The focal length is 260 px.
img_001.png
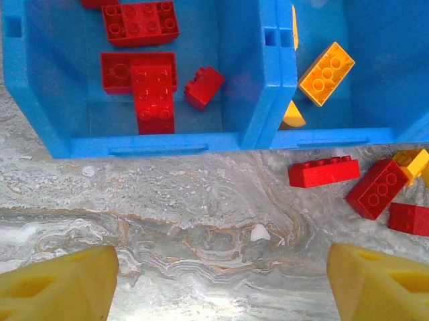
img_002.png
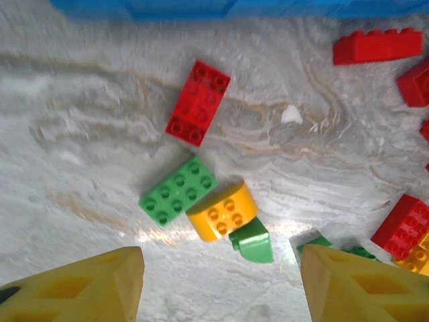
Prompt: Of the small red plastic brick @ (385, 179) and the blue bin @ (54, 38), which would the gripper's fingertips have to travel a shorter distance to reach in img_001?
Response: The blue bin

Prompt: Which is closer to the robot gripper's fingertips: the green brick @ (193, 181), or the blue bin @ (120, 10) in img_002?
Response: The green brick

